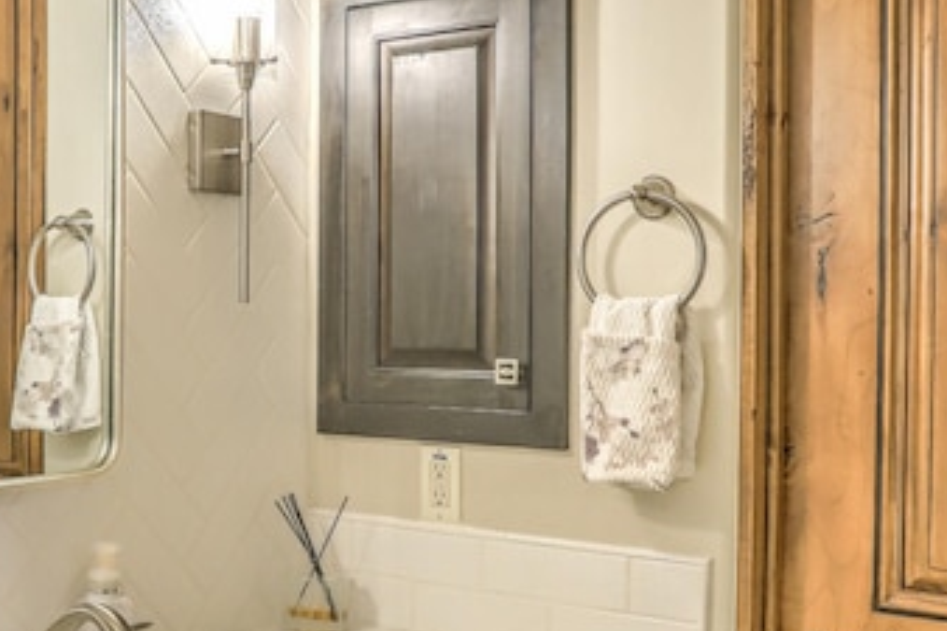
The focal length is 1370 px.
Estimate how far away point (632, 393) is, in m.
1.81
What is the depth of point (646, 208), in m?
1.85
